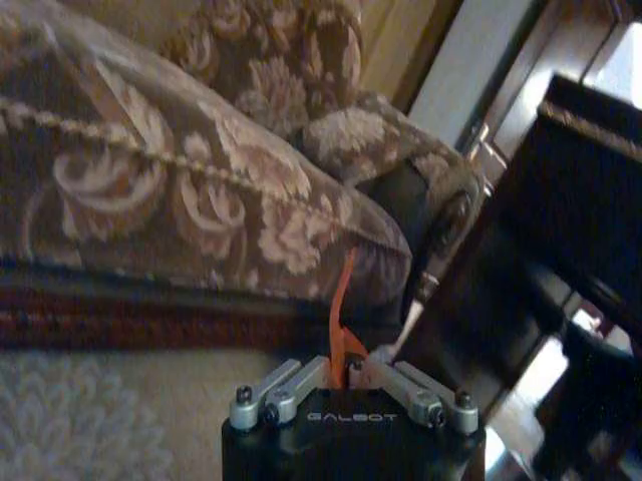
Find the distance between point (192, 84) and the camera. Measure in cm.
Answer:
Roughly 87.4cm.
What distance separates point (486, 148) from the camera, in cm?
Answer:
That's 215.6cm.
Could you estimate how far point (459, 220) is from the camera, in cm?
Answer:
It's roughly 128.3cm from the lens.
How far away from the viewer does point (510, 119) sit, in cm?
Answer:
Roughly 217.3cm.
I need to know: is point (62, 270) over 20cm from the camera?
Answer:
Yes
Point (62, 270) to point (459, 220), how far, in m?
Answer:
approx 1.228m
